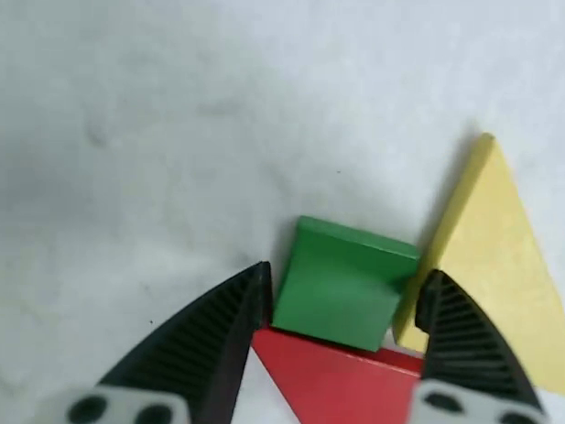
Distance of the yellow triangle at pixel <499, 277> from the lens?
About 12.2 centimetres.
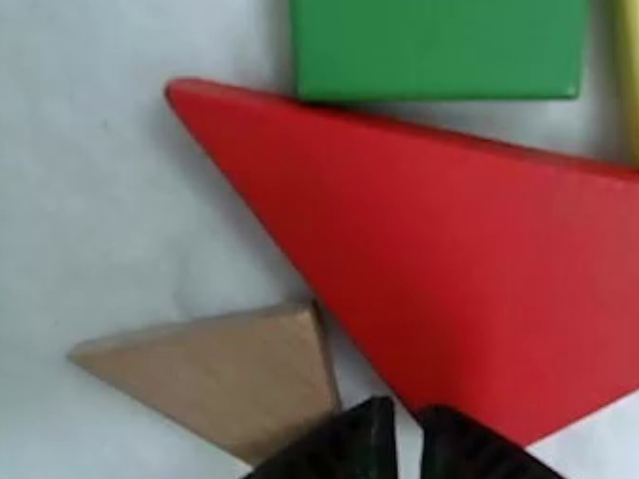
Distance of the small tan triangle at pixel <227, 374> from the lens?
About 12.1 centimetres.
